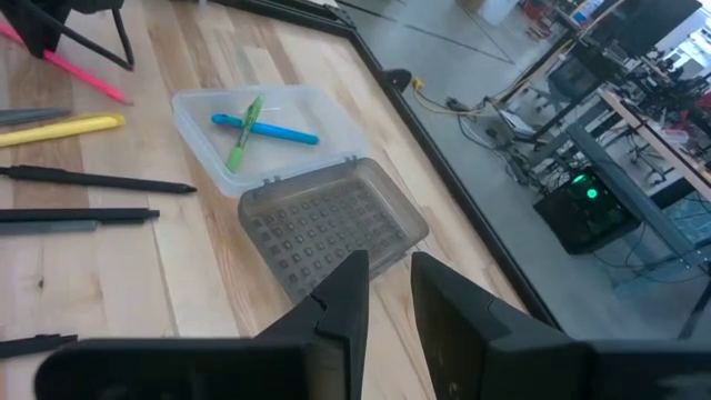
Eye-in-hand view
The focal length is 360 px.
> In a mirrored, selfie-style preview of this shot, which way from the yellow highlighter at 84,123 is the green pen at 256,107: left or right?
left
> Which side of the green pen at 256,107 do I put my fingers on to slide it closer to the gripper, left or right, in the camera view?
left
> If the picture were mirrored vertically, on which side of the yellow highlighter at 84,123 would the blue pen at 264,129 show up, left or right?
right
